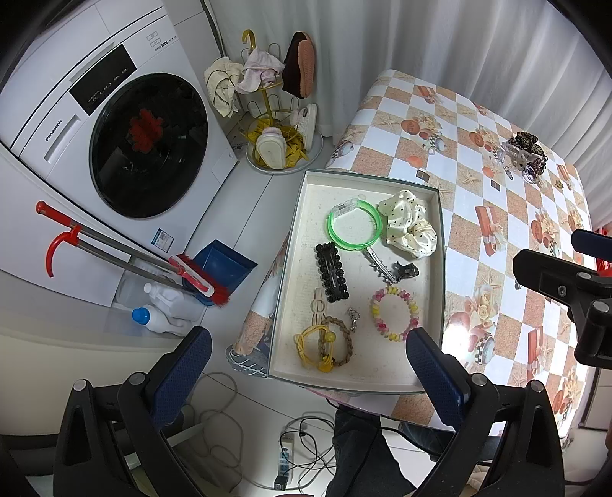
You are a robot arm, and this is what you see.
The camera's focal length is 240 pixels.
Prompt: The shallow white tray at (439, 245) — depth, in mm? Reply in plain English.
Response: Seen from the camera, the shallow white tray at (439, 245) lies at a depth of 296 millimeters.

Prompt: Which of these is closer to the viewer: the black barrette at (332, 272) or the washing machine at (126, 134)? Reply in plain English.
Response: Depth-wise, of the black barrette at (332, 272) and the washing machine at (126, 134), the nearer is the black barrette.

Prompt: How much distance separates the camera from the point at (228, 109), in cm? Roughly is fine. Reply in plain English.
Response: Measured from the camera, the point at (228, 109) is 71 centimeters away.

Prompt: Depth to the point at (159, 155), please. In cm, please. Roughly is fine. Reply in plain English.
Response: Relative to the camera, the point at (159, 155) sits at a depth of 60 centimeters.

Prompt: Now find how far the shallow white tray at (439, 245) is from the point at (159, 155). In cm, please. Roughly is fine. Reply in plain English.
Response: From the point at (159, 155) to the shallow white tray at (439, 245) it is 81 centimeters.

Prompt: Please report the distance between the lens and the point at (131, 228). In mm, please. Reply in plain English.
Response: The z-distance from the camera to the point at (131, 228) is 628 millimeters.

